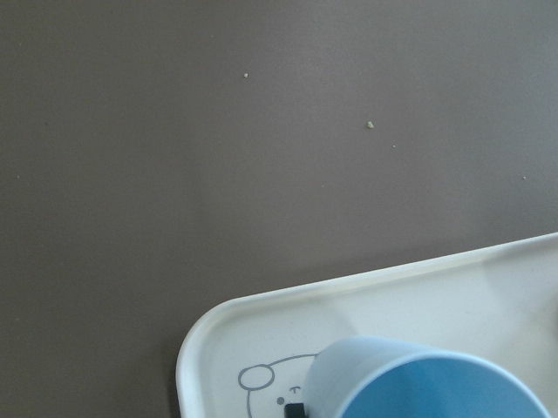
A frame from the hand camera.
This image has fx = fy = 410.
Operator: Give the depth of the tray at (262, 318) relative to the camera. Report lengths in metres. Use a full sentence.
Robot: Relative to the camera, the tray at (262, 318) sits at a depth of 0.215 m.
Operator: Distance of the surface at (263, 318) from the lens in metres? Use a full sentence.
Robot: The camera's distance to the surface at (263, 318) comes out to 0.215 m.
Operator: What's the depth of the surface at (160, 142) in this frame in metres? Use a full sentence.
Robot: The surface at (160, 142) sits 0.223 m from the camera.
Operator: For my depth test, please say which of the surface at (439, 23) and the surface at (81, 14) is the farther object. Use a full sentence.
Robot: Of the surface at (439, 23) and the surface at (81, 14), the one farther from the camera is the surface at (439, 23).
